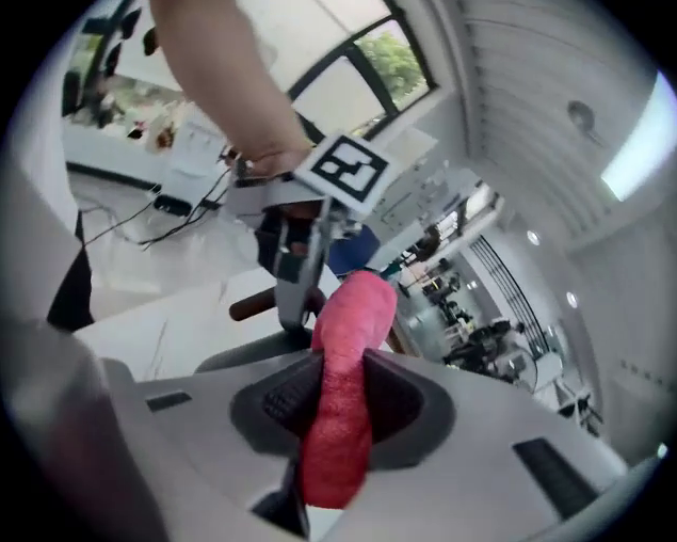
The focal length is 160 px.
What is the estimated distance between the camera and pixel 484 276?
4.869m

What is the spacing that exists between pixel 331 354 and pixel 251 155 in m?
0.197

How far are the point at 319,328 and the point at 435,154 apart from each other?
178.4cm

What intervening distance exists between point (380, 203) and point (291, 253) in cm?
156.7

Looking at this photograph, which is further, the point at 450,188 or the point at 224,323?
the point at 450,188

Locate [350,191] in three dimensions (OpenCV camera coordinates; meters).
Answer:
(0.009, -0.061, 0.115)

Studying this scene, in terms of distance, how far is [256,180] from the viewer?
0.459 ft

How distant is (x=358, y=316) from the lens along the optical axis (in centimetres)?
10.6

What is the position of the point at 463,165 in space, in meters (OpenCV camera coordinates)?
(2.033, -1.724, 1.924)

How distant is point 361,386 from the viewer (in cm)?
8.8

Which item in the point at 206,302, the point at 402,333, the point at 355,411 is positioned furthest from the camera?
the point at 402,333

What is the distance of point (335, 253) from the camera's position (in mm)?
1585

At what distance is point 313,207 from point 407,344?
7.977 ft

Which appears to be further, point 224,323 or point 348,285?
point 224,323

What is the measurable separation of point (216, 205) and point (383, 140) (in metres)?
1.771

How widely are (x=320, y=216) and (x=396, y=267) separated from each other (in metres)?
3.036

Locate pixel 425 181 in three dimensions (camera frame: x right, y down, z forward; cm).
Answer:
(90.9, -93.3, 142.0)

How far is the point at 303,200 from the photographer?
11.6 centimetres

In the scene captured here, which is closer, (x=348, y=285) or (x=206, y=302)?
(x=348, y=285)

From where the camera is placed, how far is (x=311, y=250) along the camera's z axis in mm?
129

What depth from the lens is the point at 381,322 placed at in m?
0.114

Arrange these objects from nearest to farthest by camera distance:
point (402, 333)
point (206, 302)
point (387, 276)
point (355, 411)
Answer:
point (355, 411) < point (206, 302) < point (402, 333) < point (387, 276)

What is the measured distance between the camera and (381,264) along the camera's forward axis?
263.1 centimetres
